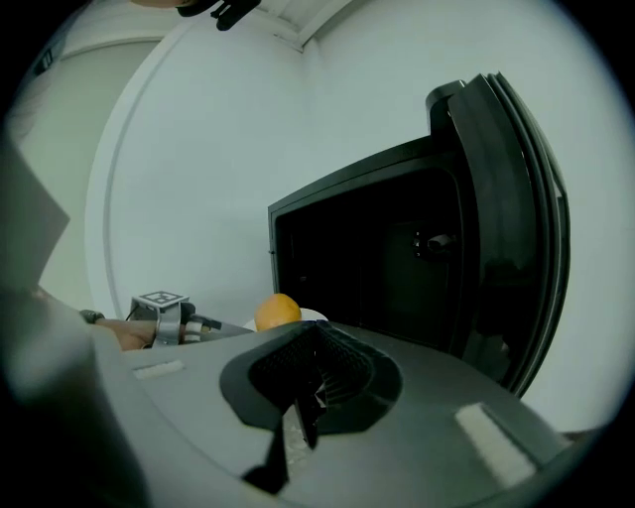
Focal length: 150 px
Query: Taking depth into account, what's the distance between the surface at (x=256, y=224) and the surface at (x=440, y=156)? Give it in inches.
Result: About 23 in.
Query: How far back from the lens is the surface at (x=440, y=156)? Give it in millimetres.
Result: Its depth is about 90 mm.
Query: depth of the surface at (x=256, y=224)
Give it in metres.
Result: Depth: 0.56 m.
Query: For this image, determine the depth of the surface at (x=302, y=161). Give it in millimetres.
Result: Estimated at 686 mm.
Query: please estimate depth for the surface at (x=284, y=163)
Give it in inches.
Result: It's roughly 25 in from the lens.
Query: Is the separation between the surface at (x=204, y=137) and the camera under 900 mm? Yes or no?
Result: yes
